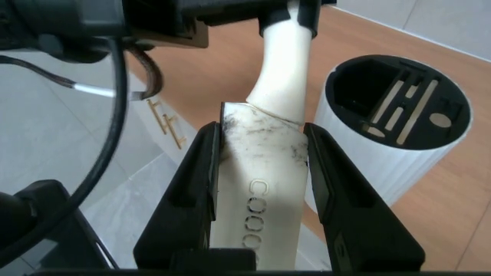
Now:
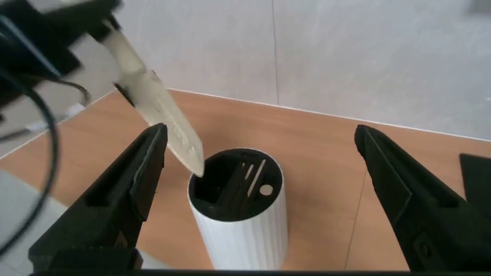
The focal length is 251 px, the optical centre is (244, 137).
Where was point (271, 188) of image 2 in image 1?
[448, 120]
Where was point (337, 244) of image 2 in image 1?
[462, 214]
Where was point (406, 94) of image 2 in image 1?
out of view
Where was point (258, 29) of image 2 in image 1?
out of view
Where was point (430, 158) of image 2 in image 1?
out of view
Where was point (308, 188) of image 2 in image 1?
hidden
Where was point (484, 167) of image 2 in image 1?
out of view
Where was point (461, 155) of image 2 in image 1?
out of view
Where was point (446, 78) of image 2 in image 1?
out of view
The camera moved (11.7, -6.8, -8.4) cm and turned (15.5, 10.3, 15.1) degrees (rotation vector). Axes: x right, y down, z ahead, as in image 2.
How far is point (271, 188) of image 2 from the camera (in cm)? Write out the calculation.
In image 1: (448, 120)
Lens distortion: small
With the camera's turn undone = (448, 120) rotated by (-15.5, -10.3, -15.1) degrees = (380, 145)
Disparity in x = 380 - 271 = 109 px
Pixels from centre = 380 - 244 = 136 px
Depth = (focal length · move right - pixels from centre · move ahead) / disparity = (251 · 11.7 - 136 · (-8.4)) / 109 = (2936.7 - (-1142.4)) / 109 = 4079.1 / 109 = 37.4 cm
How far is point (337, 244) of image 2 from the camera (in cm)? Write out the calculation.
In image 1: (462, 214)
Lens distortion: small
With the camera's turn undone = (462, 214) rotated by (-15.5, -10.3, -15.1) degrees = (427, 225)
Disparity in x = 427 - 337 = 90 px
Pixels from centre = 427 - 244 = 183 px
Depth = (focal length · move right - pixels from centre · move ahead) / disparity = (251 · 11.7 - 183 · (-8.4)) / 90 = (2936.7 - (-1537.2)) / 90 = 4473.9 / 90 = 49.7 cm
